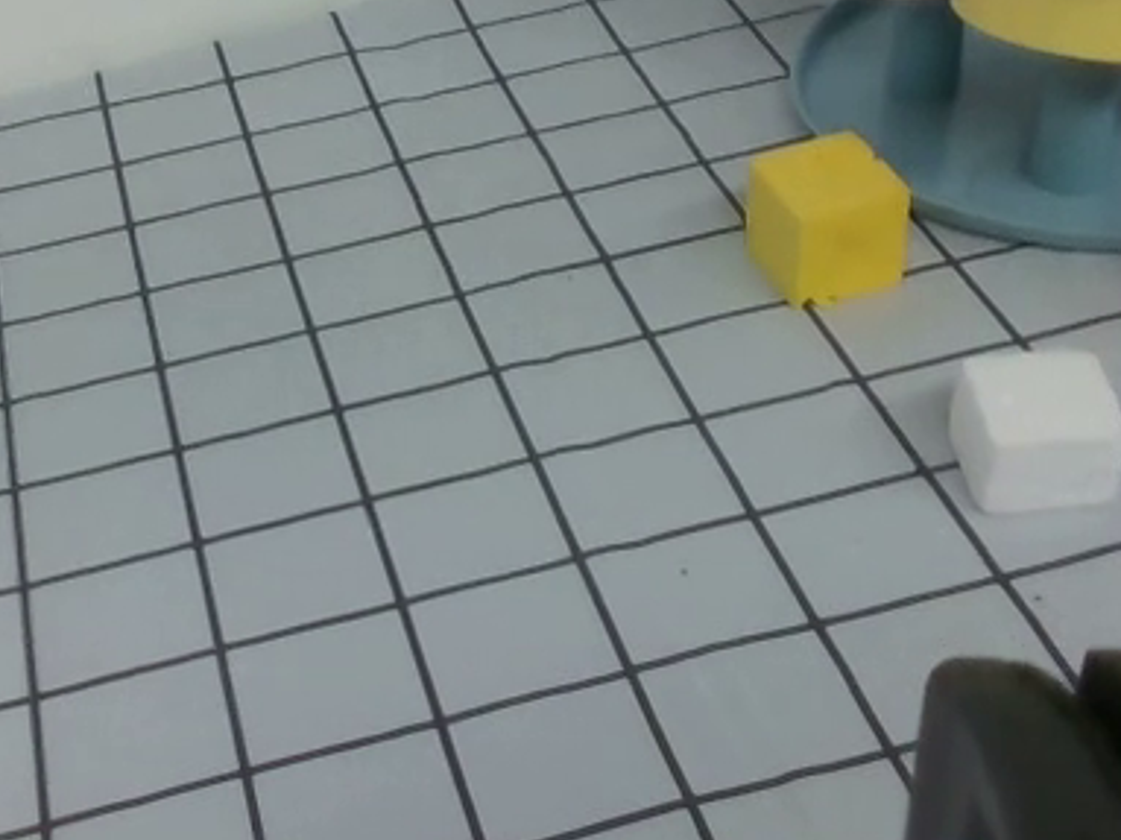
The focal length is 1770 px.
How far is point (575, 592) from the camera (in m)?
0.463
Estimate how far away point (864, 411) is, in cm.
50.4
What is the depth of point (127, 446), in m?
0.530
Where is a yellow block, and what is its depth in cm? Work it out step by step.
Pixel: (826, 212)
Opposite edges: (748, 234), (909, 202)
Size in pixels = √((909 − 748)² + (234 − 202)²) = 164 px
Physical size ≈ 5.0 cm
Distance = focal length × physical size ÷ size in pixels = 1770 × 5.0 ÷ 164 = 54.0 cm
